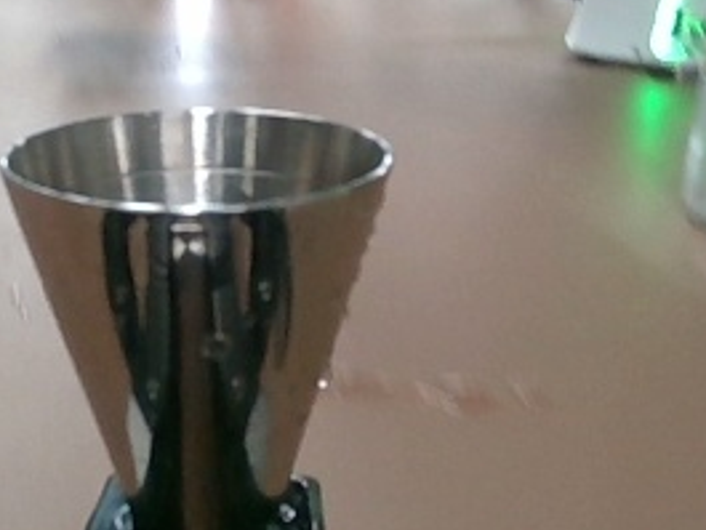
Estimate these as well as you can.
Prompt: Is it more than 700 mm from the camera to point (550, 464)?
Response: No

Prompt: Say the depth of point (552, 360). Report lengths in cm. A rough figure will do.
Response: 44

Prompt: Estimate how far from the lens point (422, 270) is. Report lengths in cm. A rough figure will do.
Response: 53

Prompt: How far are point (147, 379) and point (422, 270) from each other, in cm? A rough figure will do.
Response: 42

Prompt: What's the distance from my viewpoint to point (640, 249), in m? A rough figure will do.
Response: 0.57

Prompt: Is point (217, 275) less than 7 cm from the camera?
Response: No

